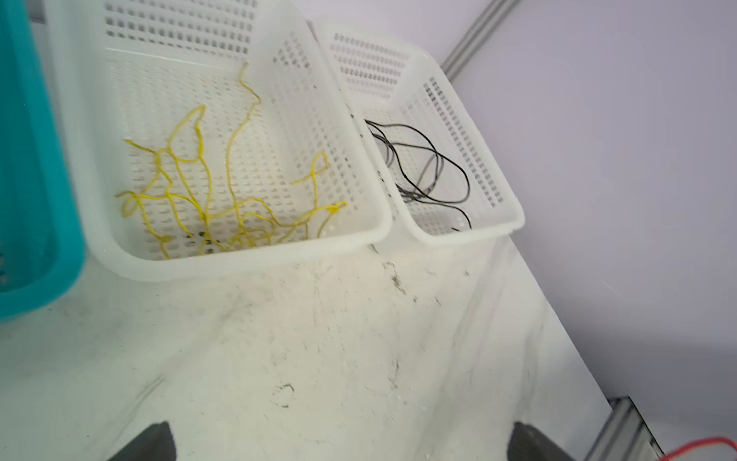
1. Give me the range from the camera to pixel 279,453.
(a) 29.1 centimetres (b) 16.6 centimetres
(a) 29.1 centimetres
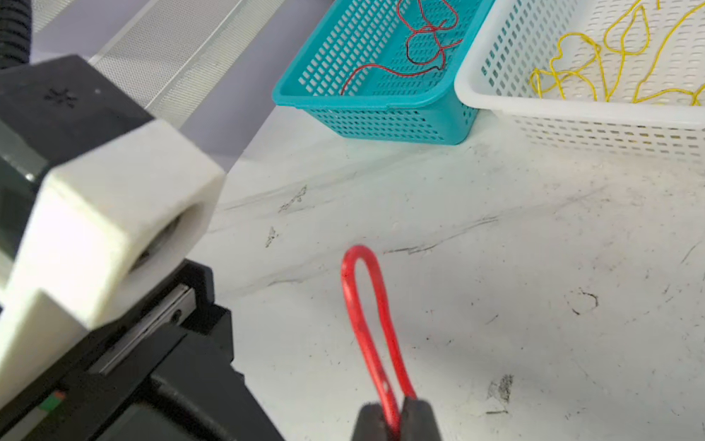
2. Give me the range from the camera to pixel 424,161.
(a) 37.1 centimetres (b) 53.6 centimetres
(b) 53.6 centimetres
